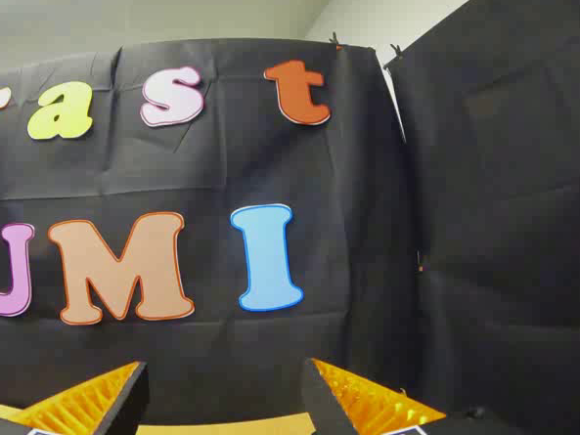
From the viewpoint of this shot, is the surface at [411, 196] under 43 centimeters away?
no
I need to know if the surface at [239, 131] is closer than 42 centimeters to the camera.
no
What is the direct line distance between the surface at [379, 102] and the surface at [239, 131]?
53.9 centimeters
Please tell me the depth of the surface at [379, 102] as seen from the camera.
105.4 centimeters
How far does the surface at [260, 198] lie from the point of view of this shot?
83.8 centimeters
Depth of the surface at [257, 54] from the viewer?
95.9 centimeters
For this photo, is the surface at [297, 175] or the surface at [327, 15] closer to the camera?
the surface at [297, 175]
Let me check the distance from the surface at [257, 54] to the surface at [411, 196].
72.8 centimeters
